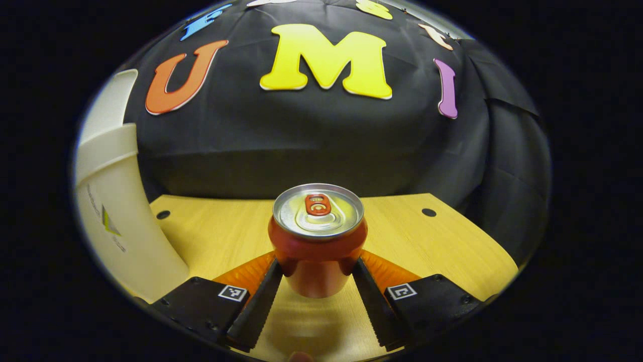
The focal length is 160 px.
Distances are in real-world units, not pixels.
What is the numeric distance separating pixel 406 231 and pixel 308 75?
49.7 cm

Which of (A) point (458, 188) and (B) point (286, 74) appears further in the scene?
(A) point (458, 188)

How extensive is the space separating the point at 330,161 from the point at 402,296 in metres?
0.392

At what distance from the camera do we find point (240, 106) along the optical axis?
31.7 cm

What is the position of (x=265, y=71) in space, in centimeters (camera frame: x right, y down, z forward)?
(-13.6, -32.1, 28.6)

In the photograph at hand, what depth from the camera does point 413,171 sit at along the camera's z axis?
47.6 cm

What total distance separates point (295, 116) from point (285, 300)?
0.415 metres

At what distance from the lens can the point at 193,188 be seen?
400 millimetres

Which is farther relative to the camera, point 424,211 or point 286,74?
point 424,211

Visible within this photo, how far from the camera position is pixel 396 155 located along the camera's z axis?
17.14 inches

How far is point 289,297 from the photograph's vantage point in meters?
0.181

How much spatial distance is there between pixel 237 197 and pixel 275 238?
0.427 metres

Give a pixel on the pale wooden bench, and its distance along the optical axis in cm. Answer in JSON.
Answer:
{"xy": [442, 241], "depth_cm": 29.4}

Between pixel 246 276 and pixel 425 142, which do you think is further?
pixel 425 142

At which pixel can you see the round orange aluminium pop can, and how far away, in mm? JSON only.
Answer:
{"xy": [317, 236], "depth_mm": 80}

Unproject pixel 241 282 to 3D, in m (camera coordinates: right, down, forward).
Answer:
(-0.053, 0.074, 0.080)

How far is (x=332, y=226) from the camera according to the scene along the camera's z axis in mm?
87

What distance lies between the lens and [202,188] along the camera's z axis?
40.6 centimetres

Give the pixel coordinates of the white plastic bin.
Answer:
(120, 221)

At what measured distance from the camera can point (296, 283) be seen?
0.109 m
